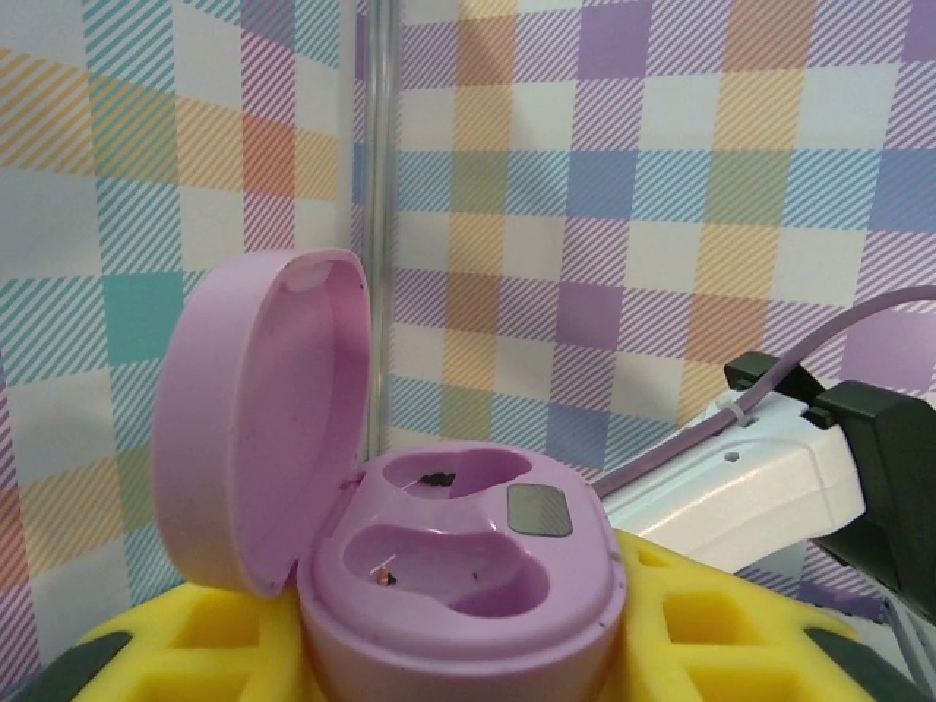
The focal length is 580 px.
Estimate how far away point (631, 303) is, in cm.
77.2
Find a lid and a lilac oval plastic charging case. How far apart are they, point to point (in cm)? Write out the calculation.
Lid: pixel (261, 395), depth ≈ 6.6 cm
Lilac oval plastic charging case: pixel (457, 571), depth ≈ 7.1 cm
Offset across the image ≈ 3.2 cm
Depth offset = 7.1 − 6.6 = 0.5 cm
Straight-line distance = √(offset across the image² + depth offset²) = √(3.2² + 0.5²) = 3.2 cm
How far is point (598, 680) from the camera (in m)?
0.06
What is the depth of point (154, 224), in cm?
56.9
